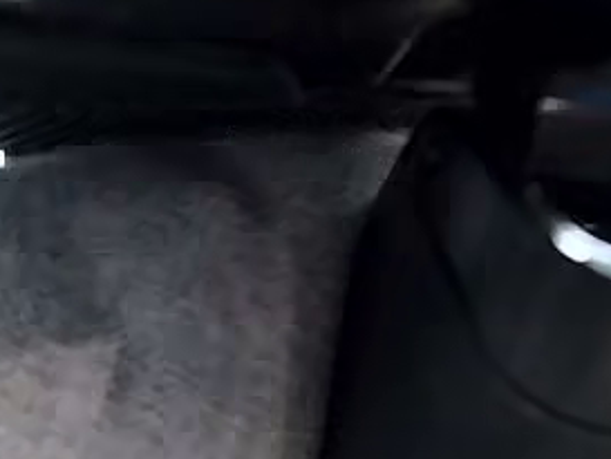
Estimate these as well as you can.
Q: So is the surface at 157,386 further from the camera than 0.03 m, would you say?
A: yep
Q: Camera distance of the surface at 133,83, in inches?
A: Around 2.4 in.
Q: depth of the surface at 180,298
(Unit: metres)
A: 0.060 m or so.
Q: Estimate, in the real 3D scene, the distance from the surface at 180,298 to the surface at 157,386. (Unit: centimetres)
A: My estimate is 0.8 cm.
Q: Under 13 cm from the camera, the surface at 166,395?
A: yep
